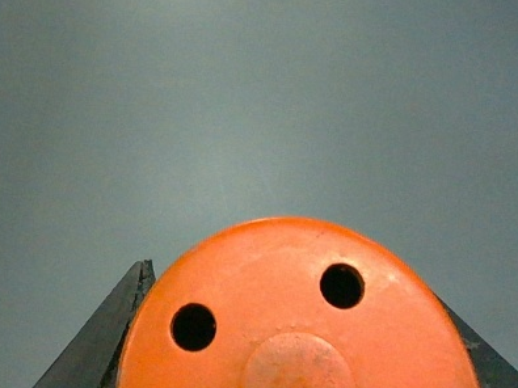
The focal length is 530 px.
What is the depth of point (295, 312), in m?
0.07
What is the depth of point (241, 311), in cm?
6.7
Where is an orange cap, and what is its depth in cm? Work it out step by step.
Pixel: (293, 321)
Edges: (130, 327), (455, 327)
Apparent span = 455 - 130 = 325 px
Real span: about 4.3 cm
Depth = focal length * real span / apparent span = 530 * 4.3 / 325 = 7.0 cm
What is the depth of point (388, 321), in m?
0.07
